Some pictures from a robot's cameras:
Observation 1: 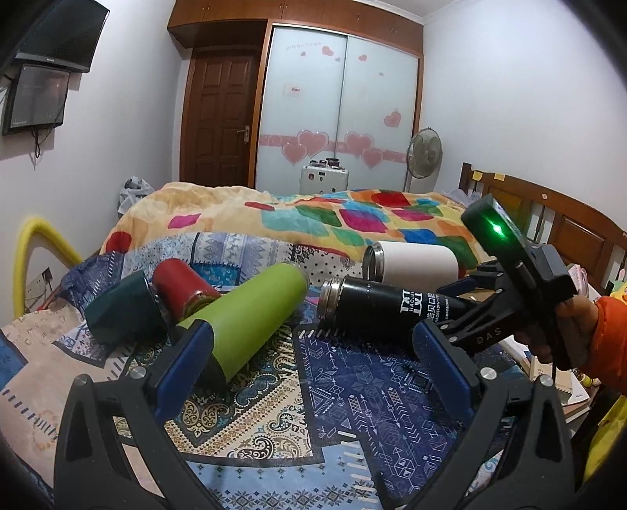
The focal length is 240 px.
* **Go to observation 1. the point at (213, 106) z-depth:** 84 in
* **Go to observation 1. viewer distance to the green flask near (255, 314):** 8 in
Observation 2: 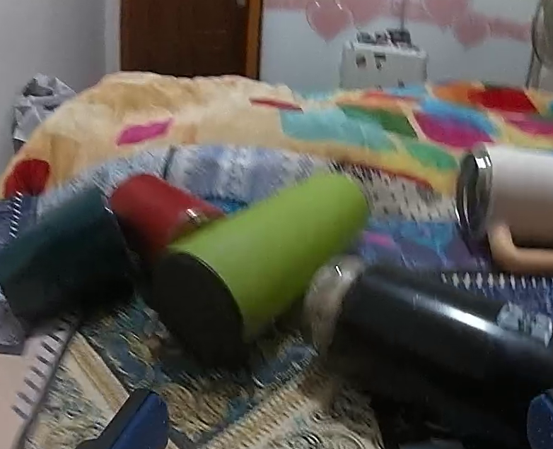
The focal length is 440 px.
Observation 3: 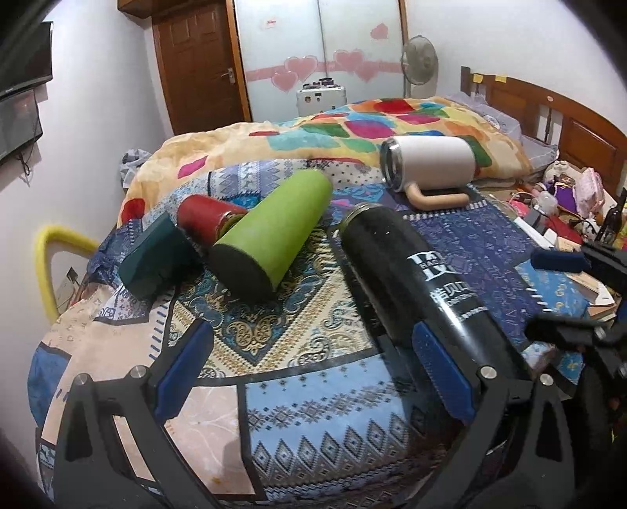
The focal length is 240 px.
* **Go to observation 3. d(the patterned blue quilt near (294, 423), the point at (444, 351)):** 4 in
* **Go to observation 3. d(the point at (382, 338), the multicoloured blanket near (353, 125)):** 29 in
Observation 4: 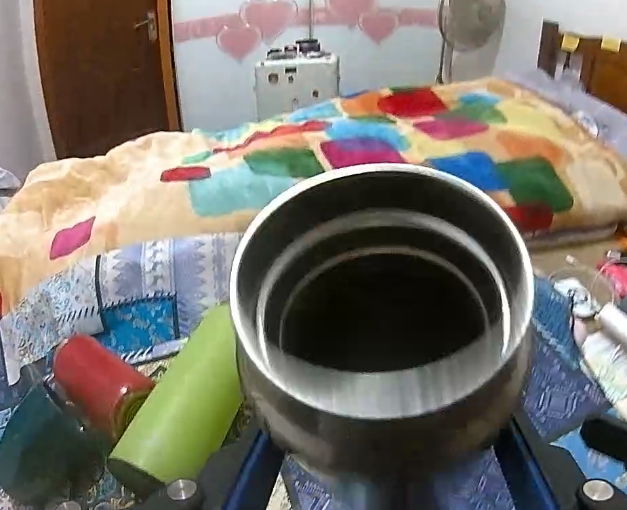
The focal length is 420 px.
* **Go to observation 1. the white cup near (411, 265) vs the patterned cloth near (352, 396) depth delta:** 5 in
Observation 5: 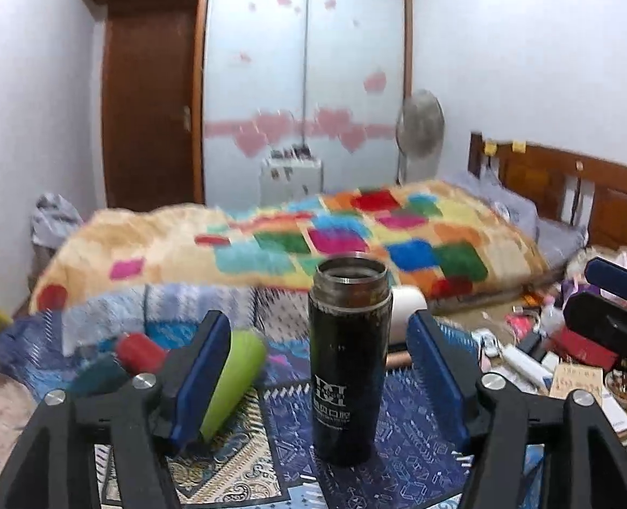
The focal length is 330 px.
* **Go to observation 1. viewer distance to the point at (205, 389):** 7 in
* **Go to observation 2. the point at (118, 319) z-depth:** 10 in
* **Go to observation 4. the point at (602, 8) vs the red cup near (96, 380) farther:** the point at (602, 8)
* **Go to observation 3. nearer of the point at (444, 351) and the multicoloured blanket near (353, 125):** the point at (444, 351)
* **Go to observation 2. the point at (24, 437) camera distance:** 7 in
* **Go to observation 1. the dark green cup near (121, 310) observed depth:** 7 in
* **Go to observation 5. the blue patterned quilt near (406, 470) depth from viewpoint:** 11 in
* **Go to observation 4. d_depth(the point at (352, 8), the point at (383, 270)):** 70 in
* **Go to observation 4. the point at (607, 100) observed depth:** 46 in
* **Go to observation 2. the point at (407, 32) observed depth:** 71 in
